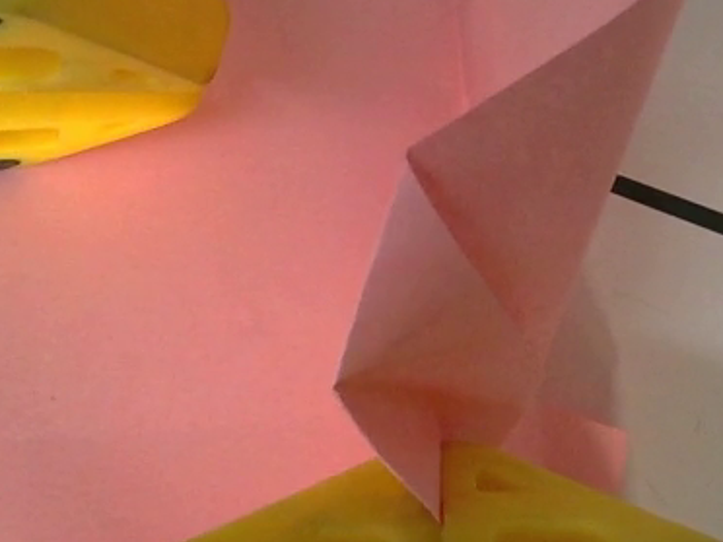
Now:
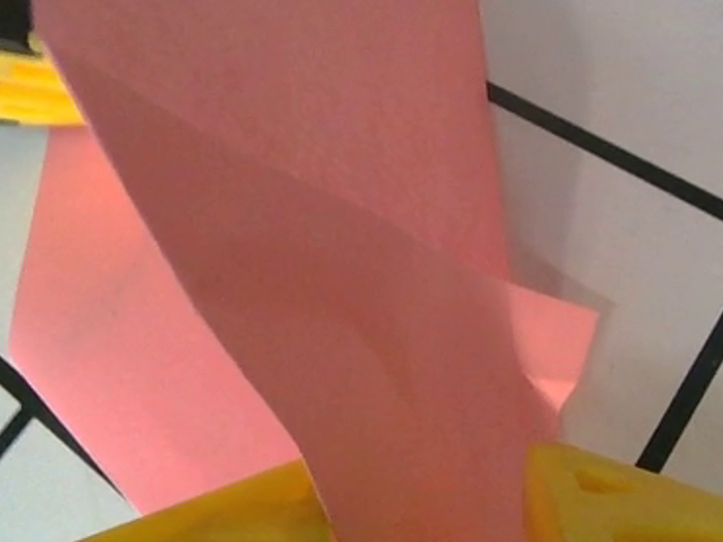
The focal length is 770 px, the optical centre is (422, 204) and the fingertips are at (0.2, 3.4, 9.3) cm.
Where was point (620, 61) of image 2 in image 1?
[662, 106]
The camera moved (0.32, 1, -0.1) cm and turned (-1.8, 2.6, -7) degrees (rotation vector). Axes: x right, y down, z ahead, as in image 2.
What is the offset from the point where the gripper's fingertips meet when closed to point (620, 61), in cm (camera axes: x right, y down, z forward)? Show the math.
In image 1: (662, 106)
Lens distortion: small
Corrected for the turn = (662, 106) rotated by (1.8, -2.6, 7) degrees = (637, 110)
Disparity in y = 110 − 61 = 49 px
Pixels from centre = 110 − 204 = -94 px
Depth = (focal length × move down − pixels from centre × move ahead) / disparity = (770 × 1 − (-94) × (-0.1)) / 49 = (770 − 9.4) / 49 = 760.6 / 49 = 15.5 cm
Right of the camera = (x − centre x) × depth / focal length = (620 − 422) × 15.5 / 770 = 4.0 cm
Down from the camera = (y − centre y) × depth / focal length = (61 − 204) × 15.5 / 770 = -2.9 cm
From the fingertips = (right, down, depth) − fingertips = (4.0, -2.9, 15.5) − (0.2, 3.4, 9.3) = (3.8, -6.3, 6.2) cm
Between the fingers? no
